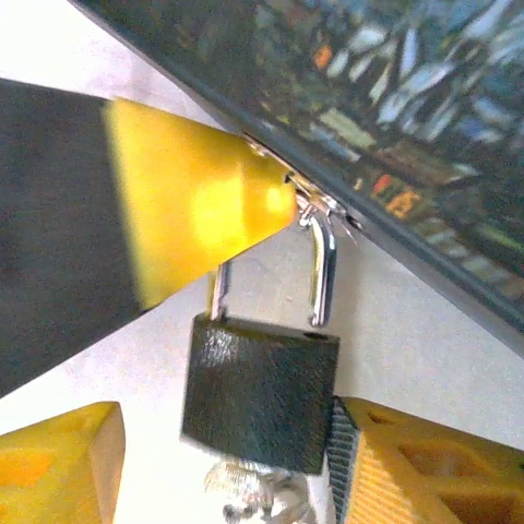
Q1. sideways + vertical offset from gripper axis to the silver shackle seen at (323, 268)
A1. Just 2.1 centimetres to the right and 3.2 centimetres up.

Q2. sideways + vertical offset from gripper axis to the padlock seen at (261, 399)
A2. Just 0.8 centimetres to the right and 0.9 centimetres up.

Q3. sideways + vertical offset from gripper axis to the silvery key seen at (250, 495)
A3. Just 0.6 centimetres to the right and 1.5 centimetres down.

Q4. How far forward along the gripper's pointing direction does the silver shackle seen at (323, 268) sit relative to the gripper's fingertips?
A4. Close to 1.3 centimetres.

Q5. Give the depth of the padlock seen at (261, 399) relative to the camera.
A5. Its depth is about 8.8 centimetres.

